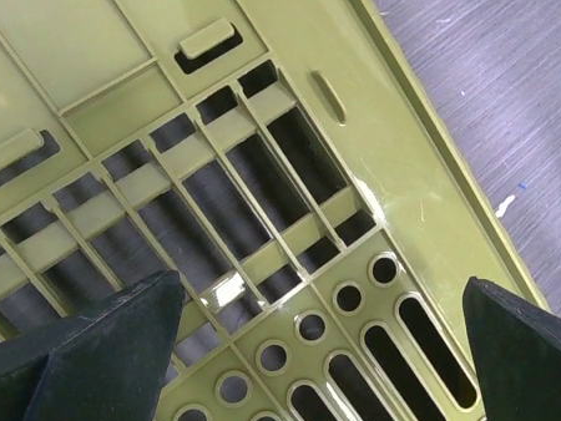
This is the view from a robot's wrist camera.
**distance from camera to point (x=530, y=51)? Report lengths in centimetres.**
35.4

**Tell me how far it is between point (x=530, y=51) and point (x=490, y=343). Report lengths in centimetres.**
31.1

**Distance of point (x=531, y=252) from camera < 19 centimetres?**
no

